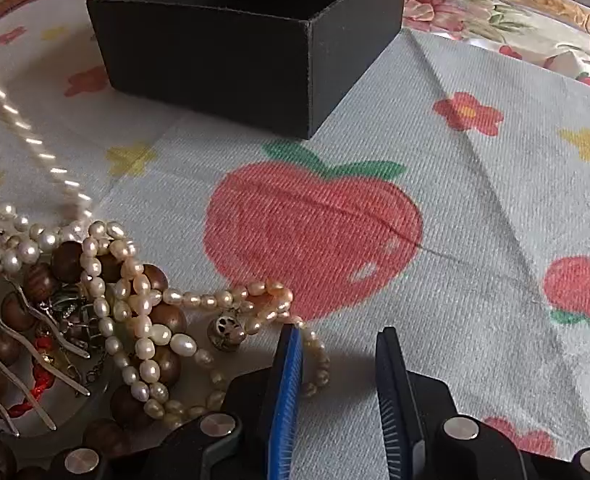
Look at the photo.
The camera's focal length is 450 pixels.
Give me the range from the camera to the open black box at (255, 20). 0.152 m
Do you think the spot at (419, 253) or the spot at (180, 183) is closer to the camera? The spot at (419, 253)
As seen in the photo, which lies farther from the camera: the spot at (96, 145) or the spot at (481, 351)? The spot at (96, 145)
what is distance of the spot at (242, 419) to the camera 0.083 m
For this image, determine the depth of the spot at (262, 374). 0.099 m
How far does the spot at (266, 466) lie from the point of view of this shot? 0.073 m
